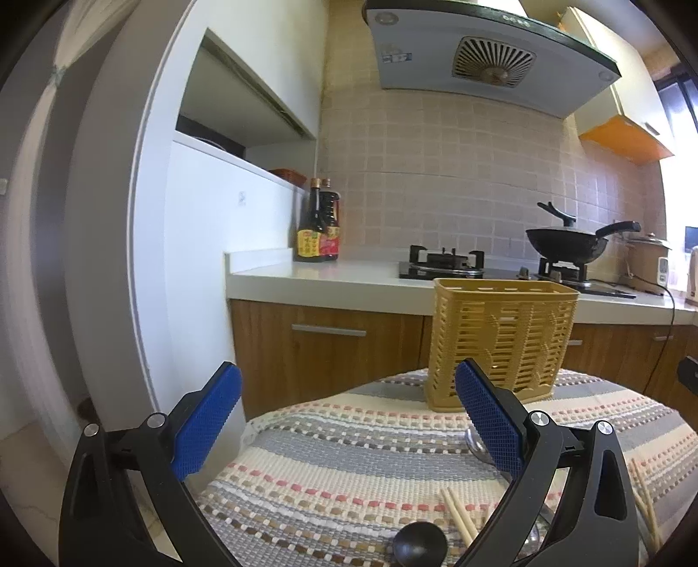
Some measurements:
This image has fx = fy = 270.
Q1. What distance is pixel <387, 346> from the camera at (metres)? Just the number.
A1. 0.486

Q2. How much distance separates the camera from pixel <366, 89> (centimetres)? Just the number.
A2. 92.4

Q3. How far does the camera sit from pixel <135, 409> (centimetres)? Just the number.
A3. 31.5

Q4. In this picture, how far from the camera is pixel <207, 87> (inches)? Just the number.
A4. 19.3

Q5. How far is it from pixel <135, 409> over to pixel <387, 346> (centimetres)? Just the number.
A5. 48.0

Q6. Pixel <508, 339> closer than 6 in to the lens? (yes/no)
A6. no

